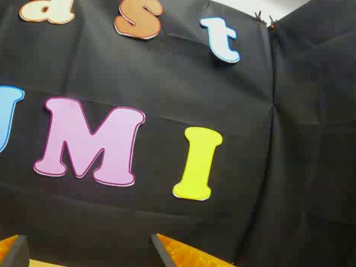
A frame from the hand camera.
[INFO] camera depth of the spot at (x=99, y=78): 81 cm
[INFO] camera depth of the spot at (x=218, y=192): 90 cm
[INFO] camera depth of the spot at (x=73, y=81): 77 cm
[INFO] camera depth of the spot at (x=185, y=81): 92 cm
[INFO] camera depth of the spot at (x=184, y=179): 85 cm
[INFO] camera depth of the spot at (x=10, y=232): 62 cm
